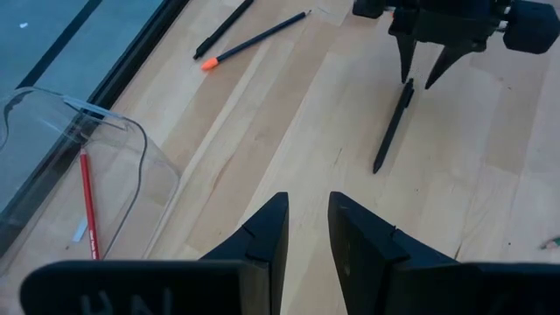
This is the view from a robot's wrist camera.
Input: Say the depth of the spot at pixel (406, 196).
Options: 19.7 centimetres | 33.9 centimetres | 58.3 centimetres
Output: 33.9 centimetres
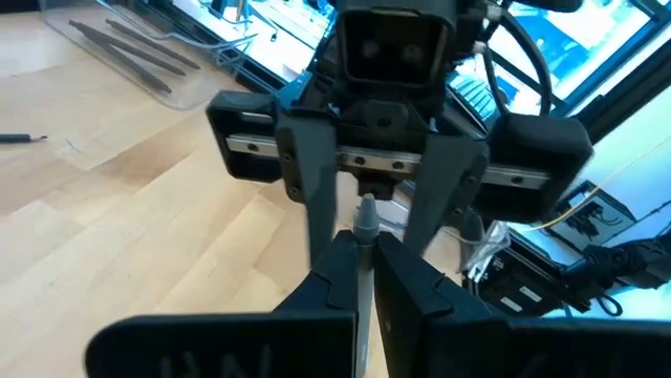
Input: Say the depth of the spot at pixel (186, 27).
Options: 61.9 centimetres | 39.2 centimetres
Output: 61.9 centimetres
